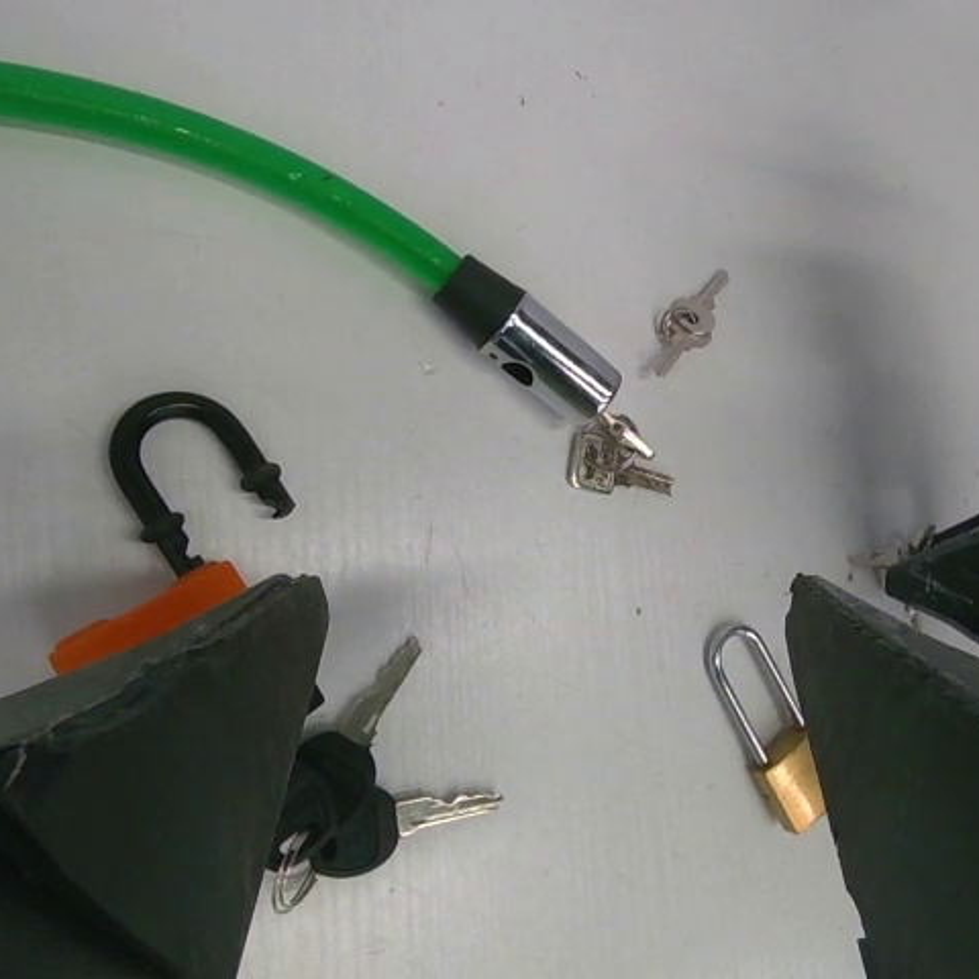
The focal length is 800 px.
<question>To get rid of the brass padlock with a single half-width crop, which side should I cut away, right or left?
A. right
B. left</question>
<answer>A</answer>
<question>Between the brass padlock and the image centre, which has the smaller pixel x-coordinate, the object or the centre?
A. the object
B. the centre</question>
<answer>B</answer>
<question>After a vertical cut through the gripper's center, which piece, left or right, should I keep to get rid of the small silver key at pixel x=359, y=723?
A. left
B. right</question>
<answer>B</answer>
